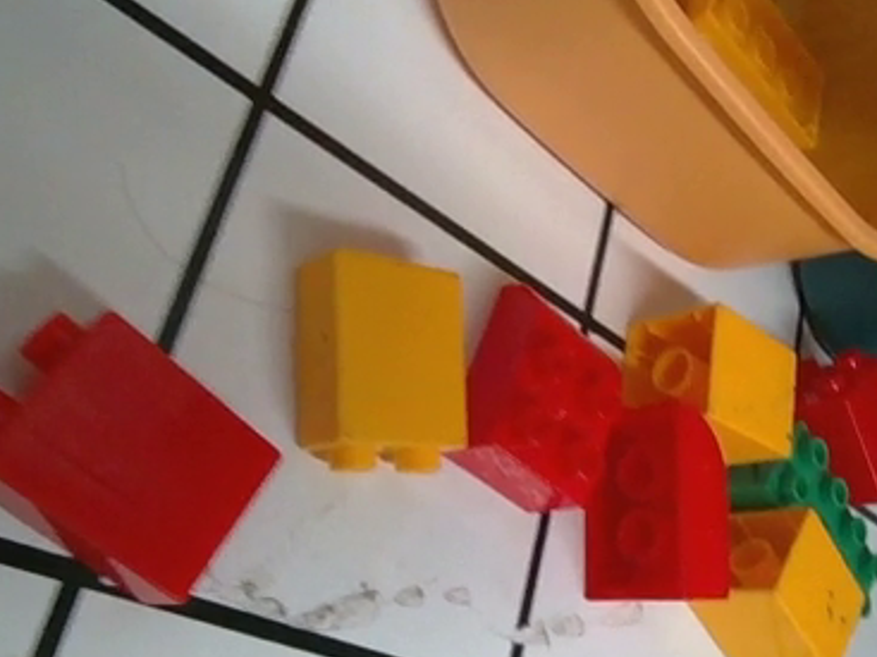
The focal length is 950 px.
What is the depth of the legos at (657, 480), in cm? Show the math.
Real span ≈ 4.8 cm
Edges: (657, 402), (657, 600)
Apparent span = 600 - 402 = 198 px
Distance from the camera = focal length · real span / apparent span = 950 · 4.8 / 198 = 23.0 cm
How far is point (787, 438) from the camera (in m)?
0.261
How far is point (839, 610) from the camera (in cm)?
26.9
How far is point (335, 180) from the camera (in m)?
0.202
